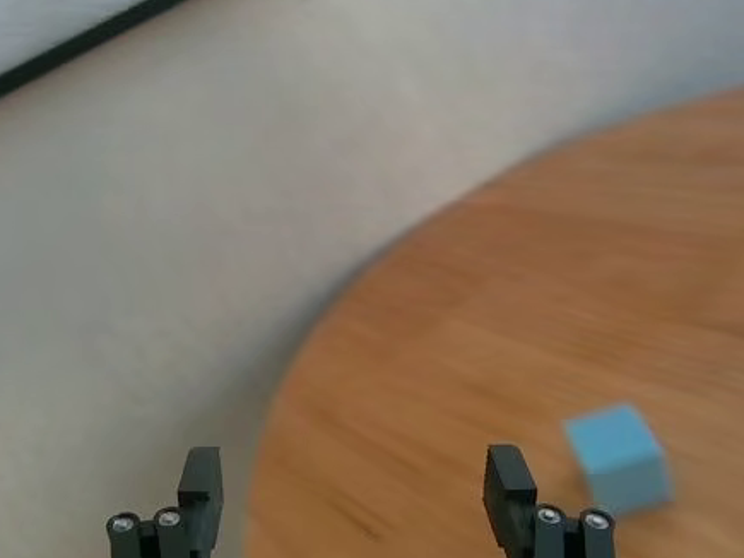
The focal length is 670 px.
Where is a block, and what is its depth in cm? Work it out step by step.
Position in the image: (621, 457)
Endpoints: (602, 410), (640, 507)
Size in pixels = √((640 - 602)² + (507 - 410)²) = 104 px
Actual size ≈ 4.2 cm
Depth = focal length × actual size / size in pixels = 670 × 4.2 / 104 = 27.1 cm
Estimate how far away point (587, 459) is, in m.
0.278
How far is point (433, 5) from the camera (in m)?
0.513
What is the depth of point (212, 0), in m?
0.456
